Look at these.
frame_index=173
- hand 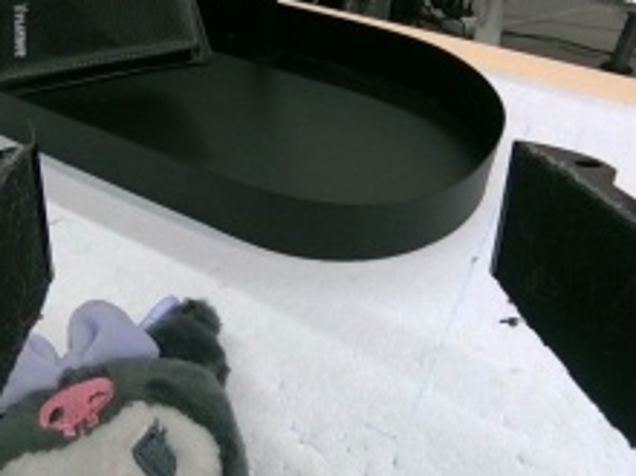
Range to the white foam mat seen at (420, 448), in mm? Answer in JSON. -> {"answer_mm": 200}
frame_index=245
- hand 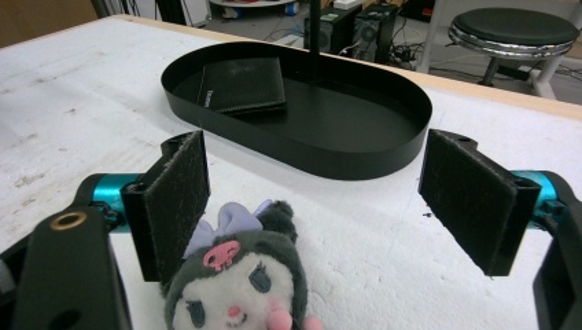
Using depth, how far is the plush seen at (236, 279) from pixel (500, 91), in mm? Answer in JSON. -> {"answer_mm": 377}
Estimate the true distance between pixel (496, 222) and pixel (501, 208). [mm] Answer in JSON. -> {"answer_mm": 4}
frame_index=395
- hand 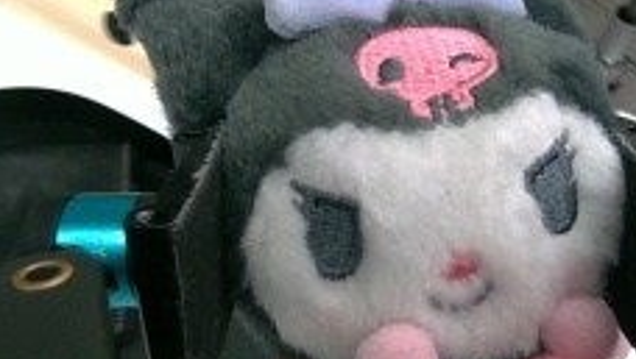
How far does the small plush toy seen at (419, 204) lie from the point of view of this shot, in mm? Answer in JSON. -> {"answer_mm": 82}
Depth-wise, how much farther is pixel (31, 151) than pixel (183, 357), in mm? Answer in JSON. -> {"answer_mm": 248}
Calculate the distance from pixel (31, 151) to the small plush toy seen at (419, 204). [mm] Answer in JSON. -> {"answer_mm": 295}
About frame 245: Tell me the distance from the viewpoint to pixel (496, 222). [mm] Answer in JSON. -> {"answer_mm": 74}
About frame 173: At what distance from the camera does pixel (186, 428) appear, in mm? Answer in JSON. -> {"answer_mm": 139}
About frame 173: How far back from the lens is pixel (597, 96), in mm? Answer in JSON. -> {"answer_mm": 369}
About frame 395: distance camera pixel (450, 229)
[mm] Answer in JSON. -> {"answer_mm": 82}
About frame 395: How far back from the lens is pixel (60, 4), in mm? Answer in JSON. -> {"answer_mm": 431}
